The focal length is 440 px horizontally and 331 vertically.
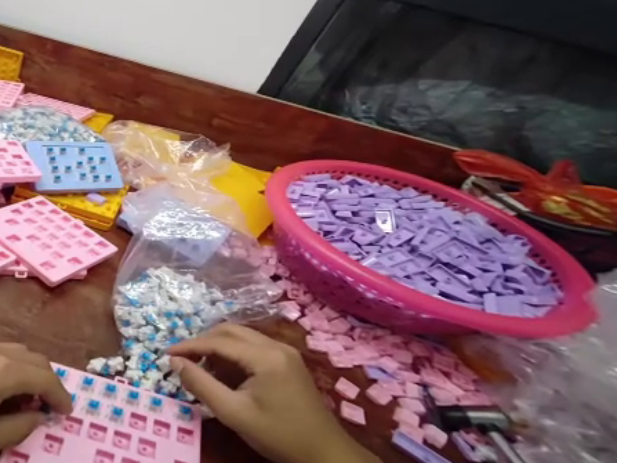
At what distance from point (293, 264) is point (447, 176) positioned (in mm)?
424

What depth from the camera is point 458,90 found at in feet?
3.050

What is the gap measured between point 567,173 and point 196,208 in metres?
0.662

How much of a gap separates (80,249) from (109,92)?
44.4 centimetres

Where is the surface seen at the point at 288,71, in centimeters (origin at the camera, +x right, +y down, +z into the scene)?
(-2.2, -34.3, 74.8)

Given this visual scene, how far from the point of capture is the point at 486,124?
980mm

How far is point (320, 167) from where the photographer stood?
2.353ft

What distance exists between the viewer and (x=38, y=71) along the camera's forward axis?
2.112 feet

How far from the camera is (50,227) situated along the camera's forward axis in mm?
438

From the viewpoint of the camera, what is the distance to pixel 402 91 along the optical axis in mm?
935

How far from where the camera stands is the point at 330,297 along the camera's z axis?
0.583 meters

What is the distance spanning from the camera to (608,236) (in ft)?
2.645

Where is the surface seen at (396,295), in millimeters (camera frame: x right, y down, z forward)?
(72, 78, 529)

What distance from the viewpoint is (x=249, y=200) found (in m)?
0.702

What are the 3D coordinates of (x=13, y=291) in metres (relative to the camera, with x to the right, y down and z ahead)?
(-0.272, 0.088, 0.377)

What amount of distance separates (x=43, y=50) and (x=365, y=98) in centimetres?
63.0
